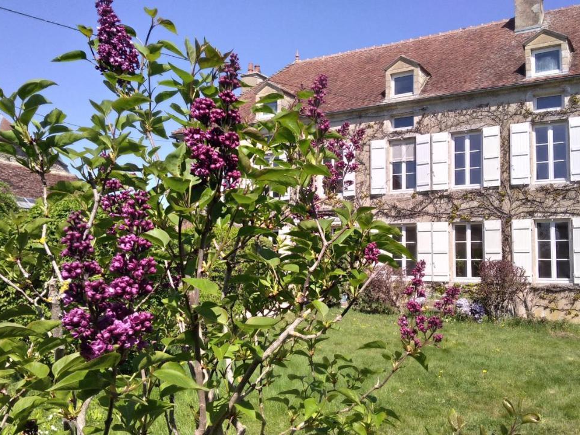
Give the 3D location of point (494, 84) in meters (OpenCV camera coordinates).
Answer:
(5.68, -3.70, 13.30)

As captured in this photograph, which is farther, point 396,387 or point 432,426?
point 396,387

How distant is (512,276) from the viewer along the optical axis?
12028 mm

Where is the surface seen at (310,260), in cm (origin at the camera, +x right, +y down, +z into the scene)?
(8, 16, 183)

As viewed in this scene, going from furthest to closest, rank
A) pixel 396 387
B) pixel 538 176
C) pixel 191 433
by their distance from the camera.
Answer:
pixel 538 176, pixel 396 387, pixel 191 433

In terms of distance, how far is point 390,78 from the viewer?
593 inches

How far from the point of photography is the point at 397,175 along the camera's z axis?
49.0 feet

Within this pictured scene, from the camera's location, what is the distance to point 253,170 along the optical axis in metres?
1.43

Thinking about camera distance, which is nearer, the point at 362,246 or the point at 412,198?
the point at 362,246

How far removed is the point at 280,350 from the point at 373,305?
1209cm

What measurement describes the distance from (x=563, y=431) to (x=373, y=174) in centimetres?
1074

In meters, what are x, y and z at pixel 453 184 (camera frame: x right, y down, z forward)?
(4.73, -0.95, 13.88)

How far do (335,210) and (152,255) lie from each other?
2.61 feet

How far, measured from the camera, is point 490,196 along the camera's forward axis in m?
13.2

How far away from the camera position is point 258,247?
2089mm

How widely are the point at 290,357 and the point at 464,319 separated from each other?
6872 mm

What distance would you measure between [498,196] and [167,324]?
12.6 meters

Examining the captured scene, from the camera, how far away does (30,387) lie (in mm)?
1122

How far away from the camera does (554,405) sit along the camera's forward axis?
560 centimetres

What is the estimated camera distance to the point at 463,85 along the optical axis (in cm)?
1394

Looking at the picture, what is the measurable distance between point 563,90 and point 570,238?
386 cm

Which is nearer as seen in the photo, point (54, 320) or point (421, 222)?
point (54, 320)

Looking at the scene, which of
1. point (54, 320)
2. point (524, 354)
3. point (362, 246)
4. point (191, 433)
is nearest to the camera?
point (54, 320)
